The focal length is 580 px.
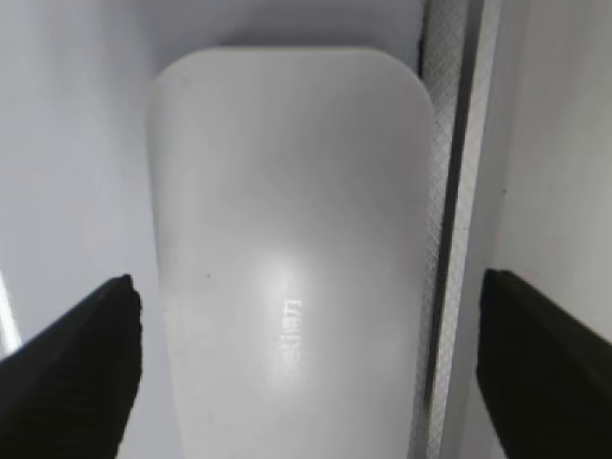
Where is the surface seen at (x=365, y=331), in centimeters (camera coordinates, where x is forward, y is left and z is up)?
(14.6, -1.5, -2.5)

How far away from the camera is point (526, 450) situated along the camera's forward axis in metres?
0.101

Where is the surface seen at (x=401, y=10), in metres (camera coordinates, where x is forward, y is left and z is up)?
(0.141, -0.024, 0.054)

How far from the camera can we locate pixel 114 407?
0.108 meters

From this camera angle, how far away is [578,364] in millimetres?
84

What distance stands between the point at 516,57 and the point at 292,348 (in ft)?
0.315

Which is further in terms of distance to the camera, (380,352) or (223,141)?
(380,352)

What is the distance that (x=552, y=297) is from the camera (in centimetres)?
18.7

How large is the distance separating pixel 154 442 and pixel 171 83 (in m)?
0.137

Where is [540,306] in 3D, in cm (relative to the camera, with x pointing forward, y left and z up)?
(10.0, -4.0, -1.3)

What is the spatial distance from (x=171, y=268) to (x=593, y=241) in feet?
0.412

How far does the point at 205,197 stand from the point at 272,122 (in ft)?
0.074

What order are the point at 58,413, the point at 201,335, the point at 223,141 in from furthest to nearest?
the point at 201,335, the point at 223,141, the point at 58,413

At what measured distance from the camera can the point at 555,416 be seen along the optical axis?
0.088 m

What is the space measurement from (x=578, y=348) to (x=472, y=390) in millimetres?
126

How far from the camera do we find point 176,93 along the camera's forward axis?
0.406 ft

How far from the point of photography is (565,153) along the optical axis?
0.541ft

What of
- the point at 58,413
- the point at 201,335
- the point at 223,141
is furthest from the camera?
the point at 201,335

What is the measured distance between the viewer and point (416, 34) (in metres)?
0.144

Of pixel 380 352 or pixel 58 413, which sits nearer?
pixel 58 413

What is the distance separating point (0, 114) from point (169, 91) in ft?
0.200

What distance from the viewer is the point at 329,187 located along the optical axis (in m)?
0.129
